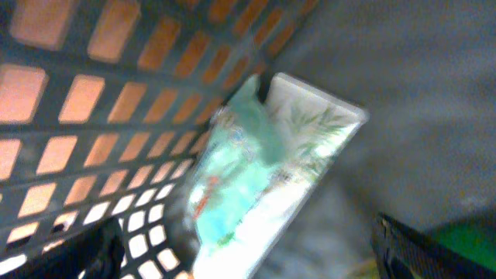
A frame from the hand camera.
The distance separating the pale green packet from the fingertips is 3.2 inches.
